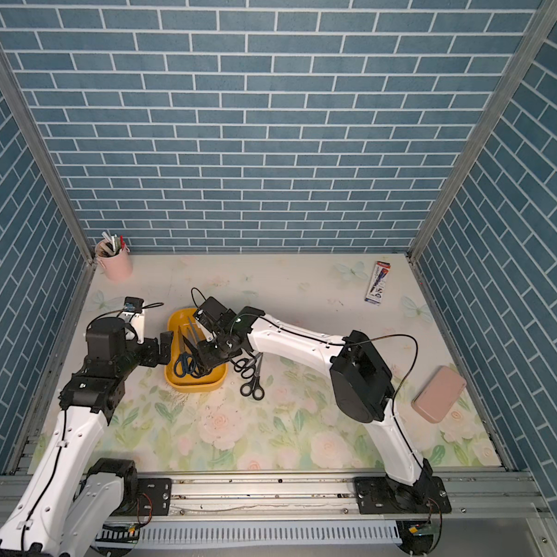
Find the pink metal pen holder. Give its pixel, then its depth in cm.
(118, 267), 109.8 cm
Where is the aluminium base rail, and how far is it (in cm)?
(203, 500), 76.0 cm
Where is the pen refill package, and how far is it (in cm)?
(375, 291), 111.8 cm
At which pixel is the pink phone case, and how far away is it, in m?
(437, 396), 0.900 m
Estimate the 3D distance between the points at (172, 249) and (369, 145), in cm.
73.3
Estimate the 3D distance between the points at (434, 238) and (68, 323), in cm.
125.5
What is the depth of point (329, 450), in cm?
82.1
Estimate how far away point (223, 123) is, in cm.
90.9
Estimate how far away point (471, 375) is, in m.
0.987
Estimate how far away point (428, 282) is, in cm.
120.2
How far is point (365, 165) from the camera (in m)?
1.002
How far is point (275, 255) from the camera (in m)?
1.273
